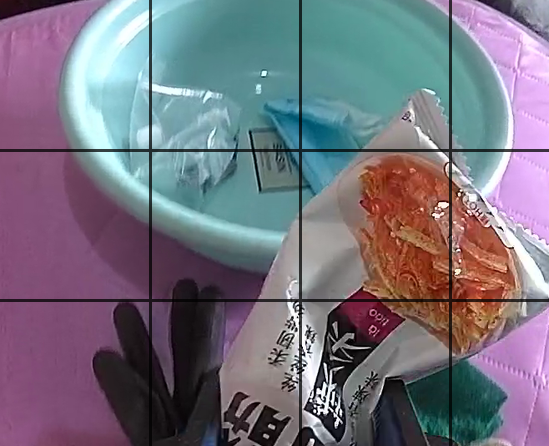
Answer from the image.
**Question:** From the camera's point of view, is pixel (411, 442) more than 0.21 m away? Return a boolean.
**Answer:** False

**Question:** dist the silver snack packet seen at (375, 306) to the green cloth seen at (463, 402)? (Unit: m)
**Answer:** 0.197 m or so.

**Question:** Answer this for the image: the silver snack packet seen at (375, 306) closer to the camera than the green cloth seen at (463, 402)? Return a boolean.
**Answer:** True

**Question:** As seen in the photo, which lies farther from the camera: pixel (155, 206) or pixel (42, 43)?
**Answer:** My answer is pixel (42, 43).

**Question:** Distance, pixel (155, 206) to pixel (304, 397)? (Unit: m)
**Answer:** Somewhere around 0.143 m.

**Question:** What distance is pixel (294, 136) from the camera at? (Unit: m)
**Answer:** Estimated at 0.360 m.

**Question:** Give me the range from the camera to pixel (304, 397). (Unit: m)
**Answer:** That's 0.098 m.

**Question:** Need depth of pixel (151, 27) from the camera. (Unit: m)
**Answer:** Pixel (151, 27) sits about 0.337 m away.

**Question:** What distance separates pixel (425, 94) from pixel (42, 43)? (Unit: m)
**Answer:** My estimate is 0.411 m.

